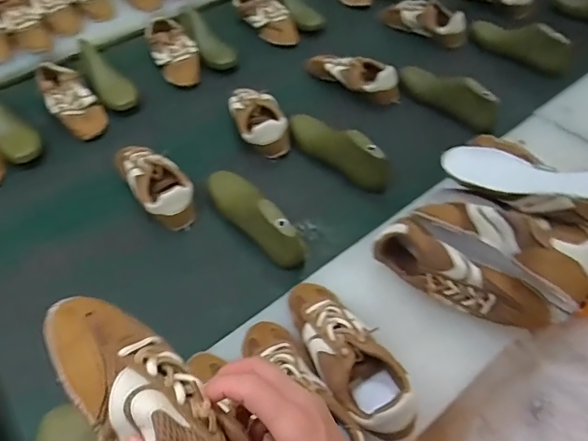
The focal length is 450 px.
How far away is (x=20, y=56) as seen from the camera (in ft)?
3.301

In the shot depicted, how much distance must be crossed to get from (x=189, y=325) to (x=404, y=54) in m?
0.885

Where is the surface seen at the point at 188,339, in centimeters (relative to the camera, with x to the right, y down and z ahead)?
(-15.9, 17.9, 66.9)

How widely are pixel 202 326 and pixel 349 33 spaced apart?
0.912m

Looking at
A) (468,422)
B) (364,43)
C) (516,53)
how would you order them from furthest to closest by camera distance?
1. (364,43)
2. (516,53)
3. (468,422)

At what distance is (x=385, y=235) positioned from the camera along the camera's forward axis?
61.3 centimetres

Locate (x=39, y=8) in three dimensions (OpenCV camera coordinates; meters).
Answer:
(-0.610, -0.505, 1.085)

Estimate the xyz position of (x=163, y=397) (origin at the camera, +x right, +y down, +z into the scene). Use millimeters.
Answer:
(-78, 106, 266)

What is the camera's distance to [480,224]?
1.842ft

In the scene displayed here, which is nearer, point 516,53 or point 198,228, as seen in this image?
point 198,228

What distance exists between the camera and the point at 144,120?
94.5cm

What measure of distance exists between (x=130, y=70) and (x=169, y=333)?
2.262ft

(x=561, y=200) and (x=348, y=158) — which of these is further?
(x=348, y=158)

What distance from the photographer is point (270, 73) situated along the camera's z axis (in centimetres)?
113.9

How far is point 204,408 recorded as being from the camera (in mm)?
262

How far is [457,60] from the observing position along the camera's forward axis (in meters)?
1.129

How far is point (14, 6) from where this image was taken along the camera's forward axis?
1.061 m

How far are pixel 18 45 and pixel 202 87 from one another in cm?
45.4

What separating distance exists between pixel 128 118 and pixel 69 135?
120 millimetres

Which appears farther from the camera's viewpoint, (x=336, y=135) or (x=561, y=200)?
(x=336, y=135)

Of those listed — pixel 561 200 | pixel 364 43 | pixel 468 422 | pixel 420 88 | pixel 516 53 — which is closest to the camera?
pixel 561 200

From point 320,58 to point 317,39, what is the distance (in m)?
0.228

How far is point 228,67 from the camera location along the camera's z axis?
3.483 feet
